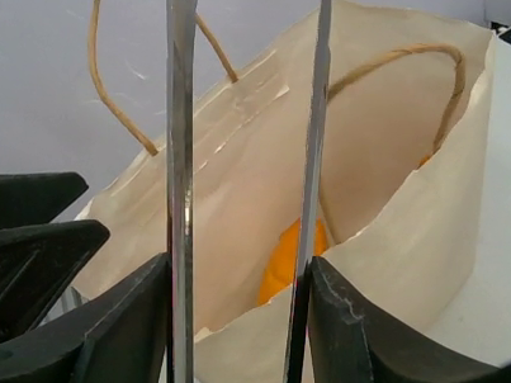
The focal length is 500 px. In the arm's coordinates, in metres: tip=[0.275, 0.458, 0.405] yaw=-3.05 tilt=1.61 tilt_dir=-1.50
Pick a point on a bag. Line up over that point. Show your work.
Bag: pixel (402, 221)
Going straight down, the gripper lands: below the image
Gap right in the image ≈ 0.052 m
Gap up in the image ≈ 0.092 m
Image right, in the arm's axes = (cos(yaw), sin(yaw)) = (cos(-3.05), sin(-3.05)) = (-0.996, -0.091)
Image up, in the arm's axes = (-sin(yaw), cos(yaw)) = (0.091, -0.996)
Move = gap right × image right + gap up × image up = 0.052 × (-0.996, -0.091) + 0.092 × (0.091, -0.996) = (-0.043, -0.096) m
Target = tip + move = (0.275, 0.458) + (-0.043, -0.096) = (0.232, 0.362) m
Length of the move = √((-0.043)² + (-0.096)²) = 0.105 m
Already lined up (within 0.02 m)? 0.105 ≥ 0.02, so no
